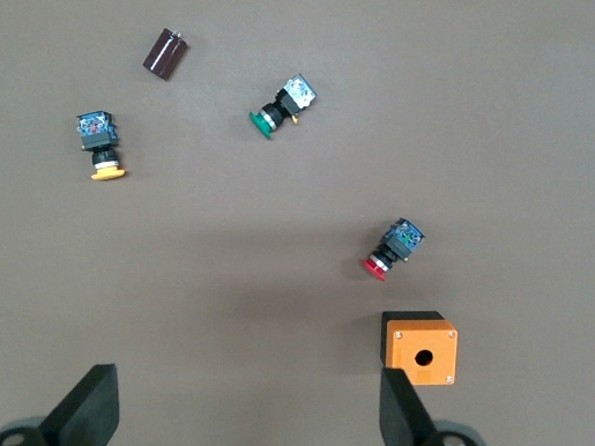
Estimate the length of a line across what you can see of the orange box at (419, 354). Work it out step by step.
Real span ≈ 9.1 cm
Edges: (419, 311), (419, 384)
Apparent span = 384 − 311 = 73 px
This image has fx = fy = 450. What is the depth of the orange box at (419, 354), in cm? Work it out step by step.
Distance from the camera = focal length × real span / apparent span = 450 × 9.1 / 73 = 56.1 cm
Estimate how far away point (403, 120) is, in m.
0.551
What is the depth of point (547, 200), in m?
0.567
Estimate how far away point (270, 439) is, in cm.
62.1
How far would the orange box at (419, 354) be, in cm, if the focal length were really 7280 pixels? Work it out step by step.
Distance from the camera = focal length × real span / apparent span = 7280 × 9.1 / 73 = 907.5 cm
